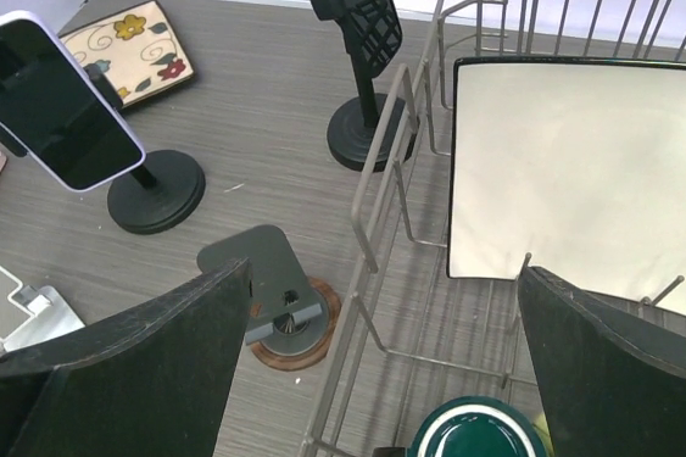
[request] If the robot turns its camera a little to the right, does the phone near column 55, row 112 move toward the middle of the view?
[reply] No
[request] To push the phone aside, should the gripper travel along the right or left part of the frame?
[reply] Left
